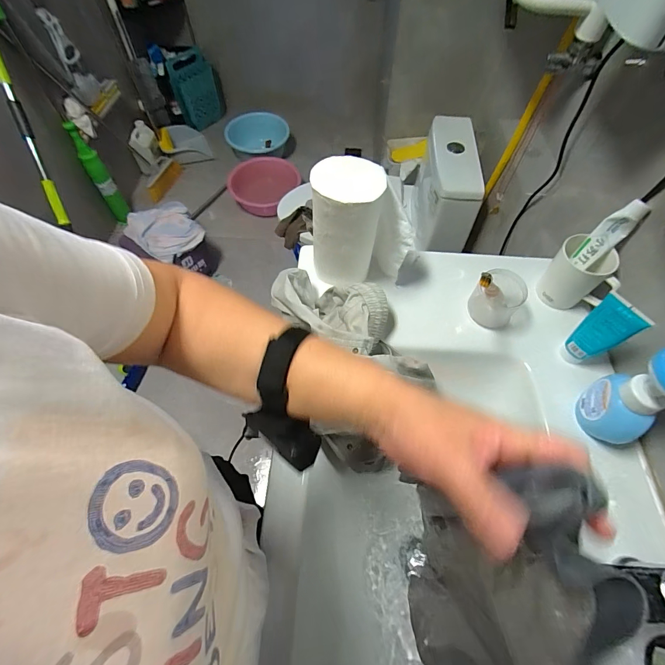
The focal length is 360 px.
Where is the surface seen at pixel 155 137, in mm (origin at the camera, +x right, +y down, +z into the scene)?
(-926, -1039, 1897)

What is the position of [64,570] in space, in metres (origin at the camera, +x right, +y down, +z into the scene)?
(-0.109, 0.096, 0.154)

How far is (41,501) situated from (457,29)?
1.67m

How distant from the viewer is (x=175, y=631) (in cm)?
18.3

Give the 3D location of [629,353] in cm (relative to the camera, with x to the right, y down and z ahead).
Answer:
(44.9, 3.0, 52.5)

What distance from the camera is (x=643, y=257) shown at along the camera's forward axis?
21.35 inches

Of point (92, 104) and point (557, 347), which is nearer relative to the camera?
point (557, 347)

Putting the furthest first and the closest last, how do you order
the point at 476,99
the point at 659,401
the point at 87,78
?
the point at 87,78 → the point at 476,99 → the point at 659,401

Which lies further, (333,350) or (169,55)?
(169,55)

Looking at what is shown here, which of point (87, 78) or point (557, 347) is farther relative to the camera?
point (87, 78)

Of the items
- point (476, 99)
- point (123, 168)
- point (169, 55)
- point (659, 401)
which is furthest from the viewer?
point (169, 55)

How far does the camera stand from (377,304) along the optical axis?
0.54 metres

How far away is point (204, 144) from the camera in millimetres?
2165

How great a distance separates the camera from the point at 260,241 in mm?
1817

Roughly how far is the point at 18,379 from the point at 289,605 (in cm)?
41.4

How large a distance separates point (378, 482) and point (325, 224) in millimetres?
418

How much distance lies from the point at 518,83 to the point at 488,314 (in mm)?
1015

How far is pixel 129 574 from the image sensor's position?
0.565ft

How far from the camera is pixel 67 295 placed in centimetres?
21.0

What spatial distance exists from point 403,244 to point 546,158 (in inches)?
31.92

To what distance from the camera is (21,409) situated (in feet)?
0.51

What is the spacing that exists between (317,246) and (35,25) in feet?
4.90

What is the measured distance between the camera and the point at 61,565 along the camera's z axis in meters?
0.15
